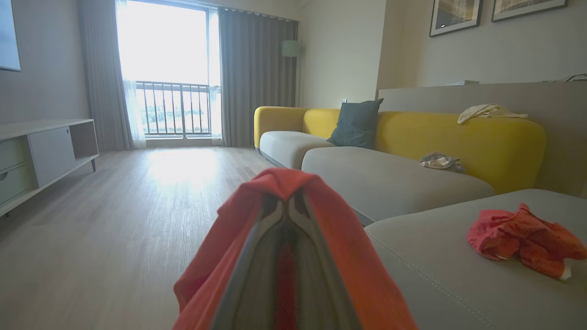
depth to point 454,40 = 69.3 in.
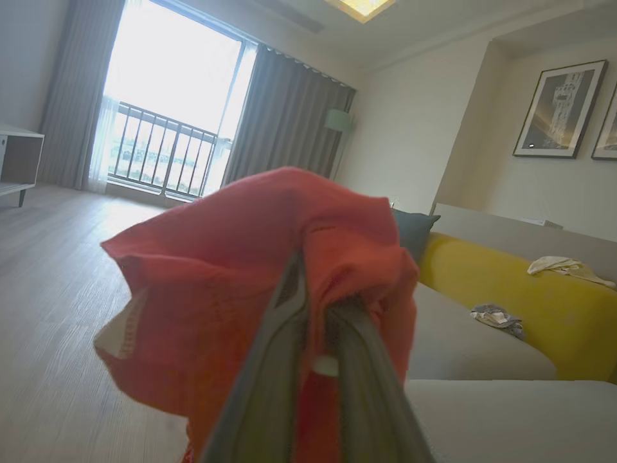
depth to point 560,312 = 46.8 in.
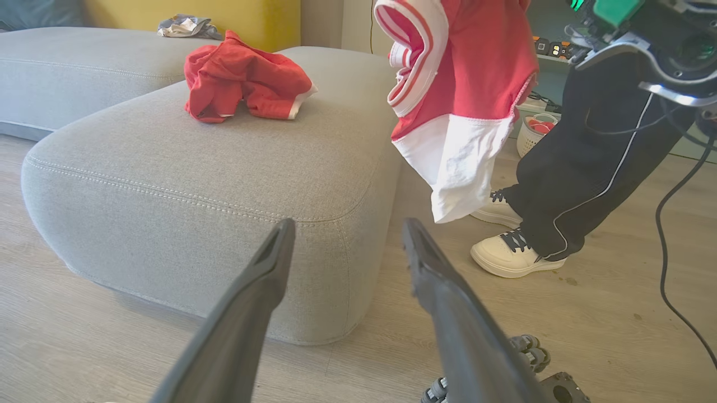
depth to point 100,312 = 21.0 in.
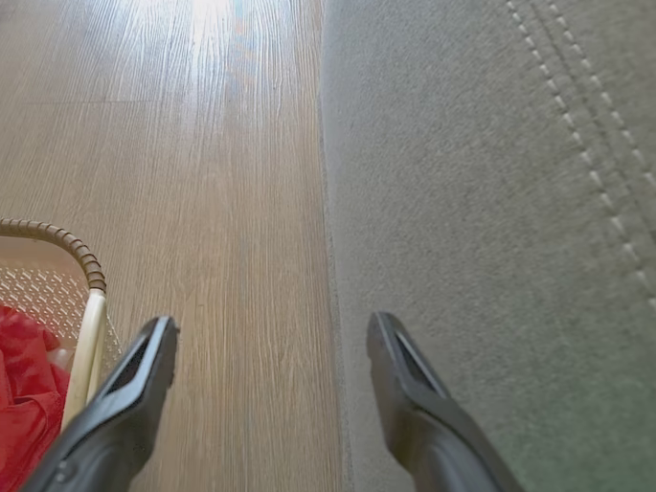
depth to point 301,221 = 20.4 in.
